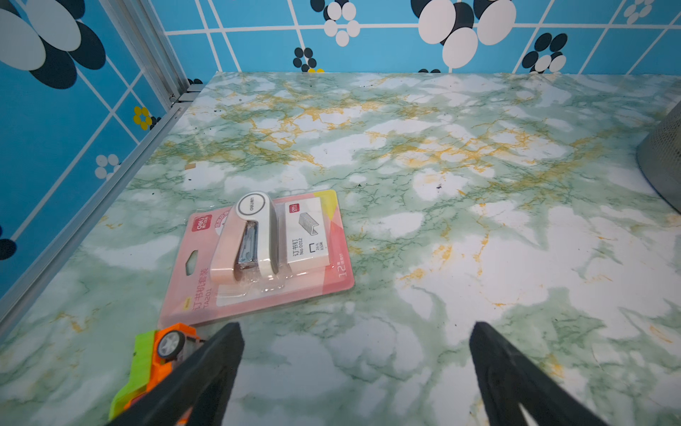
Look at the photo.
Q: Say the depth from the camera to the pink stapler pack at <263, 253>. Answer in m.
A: Estimated at 0.174 m.
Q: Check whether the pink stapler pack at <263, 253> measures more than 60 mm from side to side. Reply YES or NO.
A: YES
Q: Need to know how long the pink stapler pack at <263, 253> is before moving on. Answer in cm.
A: About 14.2 cm.
